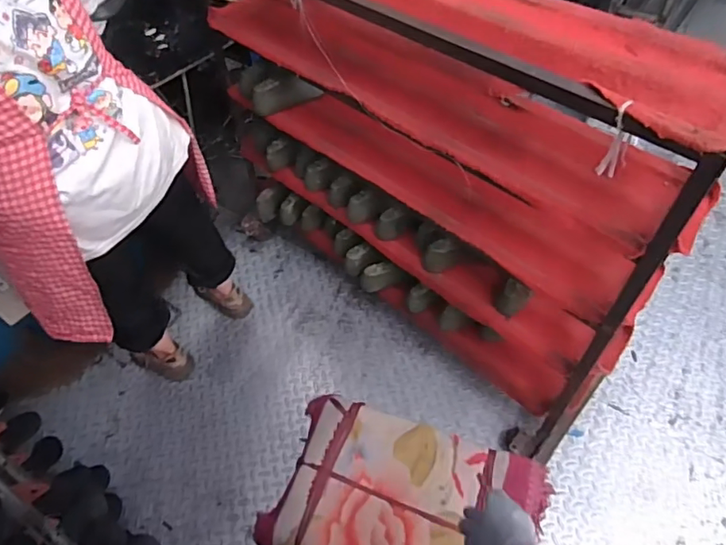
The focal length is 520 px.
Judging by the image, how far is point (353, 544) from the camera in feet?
3.19

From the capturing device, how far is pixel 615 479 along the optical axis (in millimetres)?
1479

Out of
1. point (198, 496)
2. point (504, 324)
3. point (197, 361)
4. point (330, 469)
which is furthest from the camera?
point (197, 361)

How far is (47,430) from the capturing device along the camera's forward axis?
5.084 feet

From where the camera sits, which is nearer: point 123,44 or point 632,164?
point 632,164

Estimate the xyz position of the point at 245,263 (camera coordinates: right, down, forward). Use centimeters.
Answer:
(-42.6, -4.2, 190.3)

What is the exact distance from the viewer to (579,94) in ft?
2.34

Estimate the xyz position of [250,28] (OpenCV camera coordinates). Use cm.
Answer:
(-28.2, -61.0, 123.5)

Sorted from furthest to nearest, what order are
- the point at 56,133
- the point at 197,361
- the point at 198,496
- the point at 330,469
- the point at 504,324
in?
the point at 197,361, the point at 198,496, the point at 504,324, the point at 330,469, the point at 56,133

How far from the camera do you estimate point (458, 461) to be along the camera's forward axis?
3.408 feet

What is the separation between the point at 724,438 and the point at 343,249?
3.892 feet

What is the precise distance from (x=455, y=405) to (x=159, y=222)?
3.216 ft

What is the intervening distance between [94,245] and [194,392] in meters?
0.74

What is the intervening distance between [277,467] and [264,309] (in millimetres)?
498

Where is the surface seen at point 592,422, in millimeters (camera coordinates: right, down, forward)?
(642, 409, 1547)

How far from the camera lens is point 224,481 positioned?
4.954 feet

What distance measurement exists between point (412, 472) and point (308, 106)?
91.6 cm

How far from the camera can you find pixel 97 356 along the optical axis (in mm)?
1720

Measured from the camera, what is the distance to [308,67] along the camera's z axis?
1121 millimetres

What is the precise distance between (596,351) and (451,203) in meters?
0.42

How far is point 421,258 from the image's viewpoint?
1357 millimetres

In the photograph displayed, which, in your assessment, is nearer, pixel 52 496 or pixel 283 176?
pixel 52 496

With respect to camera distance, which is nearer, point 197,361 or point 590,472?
point 590,472
